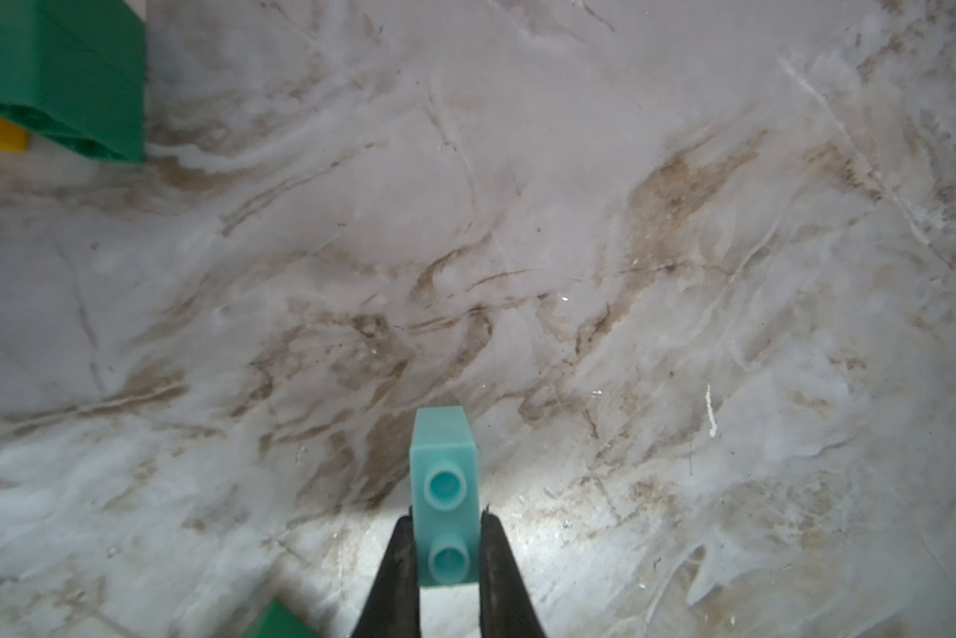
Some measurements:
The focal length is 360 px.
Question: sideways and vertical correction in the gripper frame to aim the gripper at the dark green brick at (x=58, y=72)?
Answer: You'd move 91 mm to the left and 101 mm up.

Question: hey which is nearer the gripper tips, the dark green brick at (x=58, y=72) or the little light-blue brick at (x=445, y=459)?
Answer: The little light-blue brick is closer.

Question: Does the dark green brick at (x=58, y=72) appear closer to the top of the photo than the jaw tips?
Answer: Yes.

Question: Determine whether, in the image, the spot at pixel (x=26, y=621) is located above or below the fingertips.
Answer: In the image, the spot at pixel (x=26, y=621) is below the fingertips.

